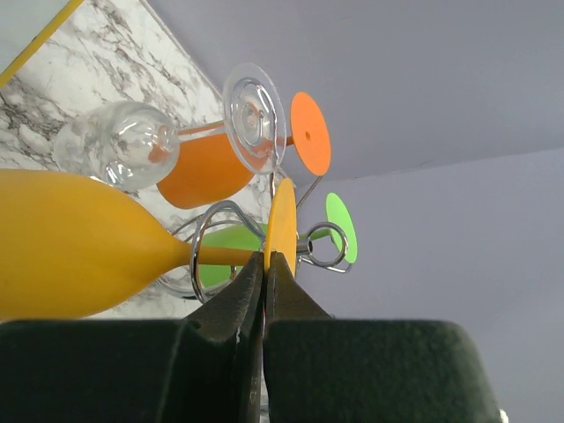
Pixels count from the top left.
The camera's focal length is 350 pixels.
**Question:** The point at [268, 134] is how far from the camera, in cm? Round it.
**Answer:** Around 24 centimeters

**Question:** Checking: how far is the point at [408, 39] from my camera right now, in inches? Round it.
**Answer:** Around 25 inches

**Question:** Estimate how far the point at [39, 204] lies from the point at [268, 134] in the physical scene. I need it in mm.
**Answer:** Around 141 millimeters

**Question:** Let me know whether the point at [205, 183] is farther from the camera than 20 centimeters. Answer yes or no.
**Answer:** Yes

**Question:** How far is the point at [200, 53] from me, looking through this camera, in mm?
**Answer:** Around 709 millimeters

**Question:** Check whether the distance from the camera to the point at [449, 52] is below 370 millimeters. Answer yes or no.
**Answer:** No

